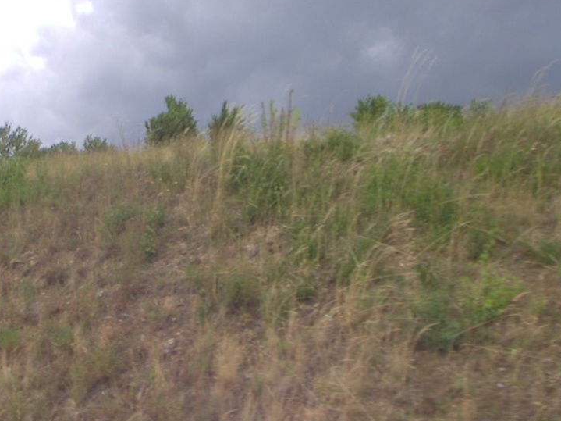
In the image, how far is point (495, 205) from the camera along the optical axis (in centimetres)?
746

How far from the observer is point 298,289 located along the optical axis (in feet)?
23.3

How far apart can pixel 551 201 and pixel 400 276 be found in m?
1.58

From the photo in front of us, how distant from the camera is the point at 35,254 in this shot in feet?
30.7

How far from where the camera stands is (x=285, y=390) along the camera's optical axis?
6101mm

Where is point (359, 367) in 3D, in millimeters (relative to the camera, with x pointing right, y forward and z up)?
(595, 6066, -1173)

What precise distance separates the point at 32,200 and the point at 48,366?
406cm

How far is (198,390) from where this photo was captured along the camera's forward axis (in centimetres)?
607

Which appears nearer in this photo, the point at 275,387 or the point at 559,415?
the point at 559,415

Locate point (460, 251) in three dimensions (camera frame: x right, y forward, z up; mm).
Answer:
(1552, 7141, -358)

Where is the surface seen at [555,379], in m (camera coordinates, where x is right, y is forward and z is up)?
(1.86, 5.66, -1.14)

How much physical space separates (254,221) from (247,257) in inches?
27.2

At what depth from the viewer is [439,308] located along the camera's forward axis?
620 cm

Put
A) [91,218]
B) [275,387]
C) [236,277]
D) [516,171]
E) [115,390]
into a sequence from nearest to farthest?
[275,387] < [115,390] < [236,277] < [516,171] < [91,218]

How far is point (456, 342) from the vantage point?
595 centimetres

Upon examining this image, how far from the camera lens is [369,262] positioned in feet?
23.3

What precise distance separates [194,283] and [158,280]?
570mm

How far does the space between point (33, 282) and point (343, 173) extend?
374 cm

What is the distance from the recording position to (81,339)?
734 centimetres

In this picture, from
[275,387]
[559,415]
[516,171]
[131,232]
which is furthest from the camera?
[131,232]

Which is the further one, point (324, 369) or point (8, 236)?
point (8, 236)

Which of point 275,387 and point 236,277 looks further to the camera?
point 236,277

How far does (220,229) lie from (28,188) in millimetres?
3950
